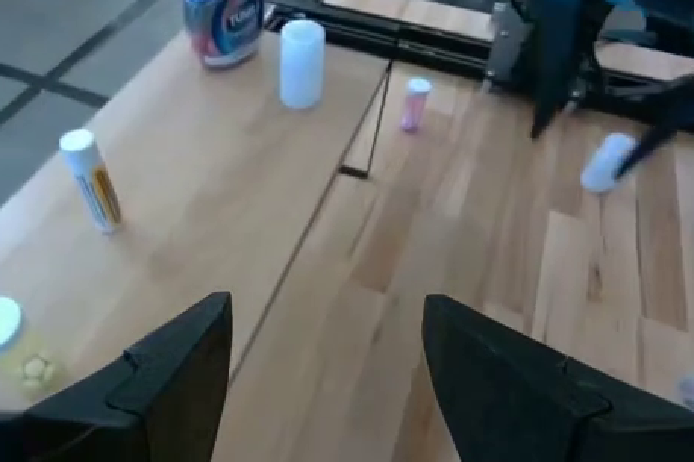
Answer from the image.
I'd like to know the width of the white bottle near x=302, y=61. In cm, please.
3.3 cm

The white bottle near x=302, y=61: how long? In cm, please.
6.8 cm

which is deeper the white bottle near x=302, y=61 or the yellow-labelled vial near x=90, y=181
The white bottle

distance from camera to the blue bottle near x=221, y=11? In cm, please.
38.6 cm

